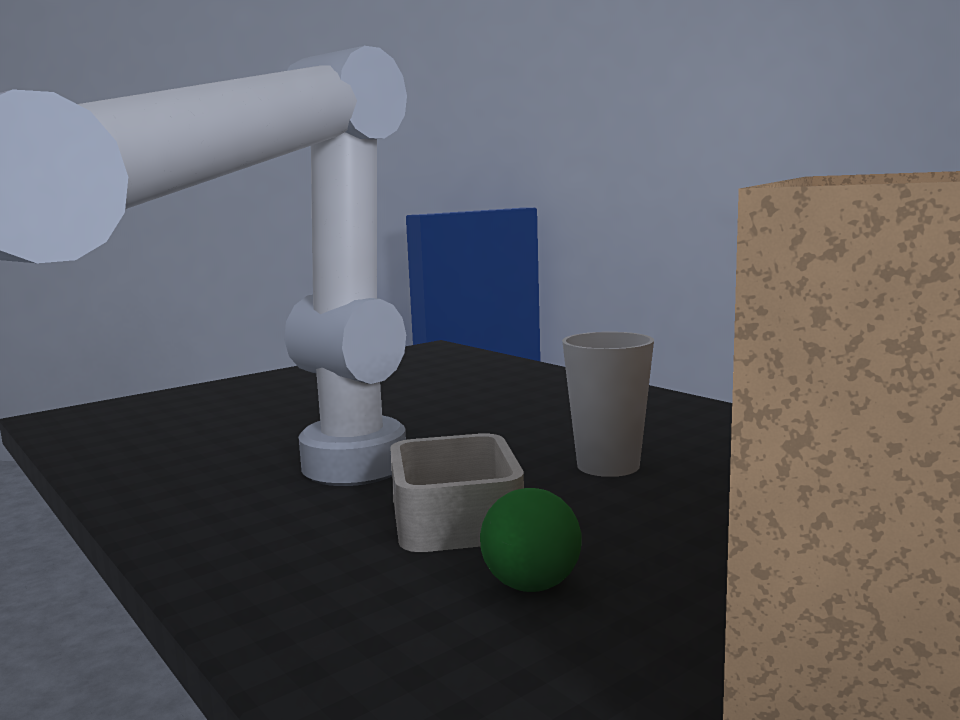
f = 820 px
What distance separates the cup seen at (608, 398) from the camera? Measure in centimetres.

~60.9 cm

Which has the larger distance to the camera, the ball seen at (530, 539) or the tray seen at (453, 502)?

the tray

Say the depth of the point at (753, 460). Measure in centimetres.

~26.7 cm

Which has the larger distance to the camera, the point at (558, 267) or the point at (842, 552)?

the point at (558, 267)

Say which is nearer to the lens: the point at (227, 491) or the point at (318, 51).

the point at (227, 491)

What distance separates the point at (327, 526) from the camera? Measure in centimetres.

~55.6 cm

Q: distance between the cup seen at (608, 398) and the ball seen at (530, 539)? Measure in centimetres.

~20.2 cm

